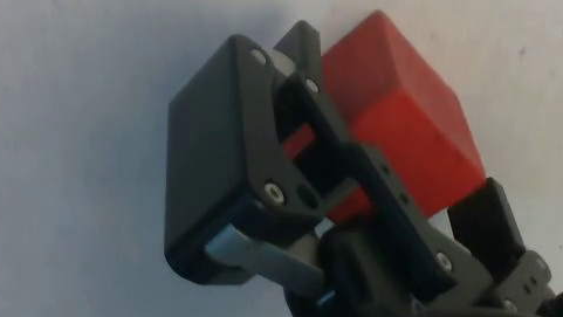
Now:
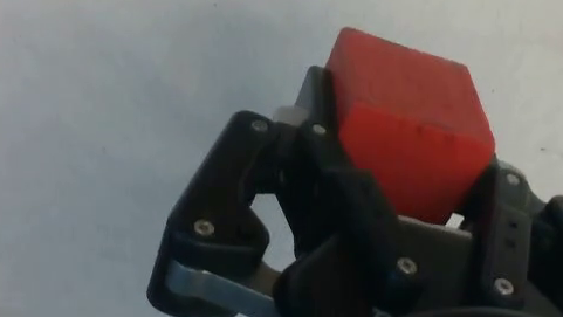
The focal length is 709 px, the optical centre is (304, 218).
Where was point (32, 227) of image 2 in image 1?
out of view
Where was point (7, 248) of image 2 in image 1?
out of view
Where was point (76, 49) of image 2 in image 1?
out of view
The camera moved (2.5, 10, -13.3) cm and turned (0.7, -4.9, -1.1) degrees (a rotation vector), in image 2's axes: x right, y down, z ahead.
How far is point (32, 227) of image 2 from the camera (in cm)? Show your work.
Same point in image 1: out of view, so can't triangulate
Depth by eye ≈ 53.6 cm
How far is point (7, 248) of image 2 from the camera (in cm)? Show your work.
Same point in image 1: out of view, so can't triangulate
Depth by eye ≈ 55.2 cm
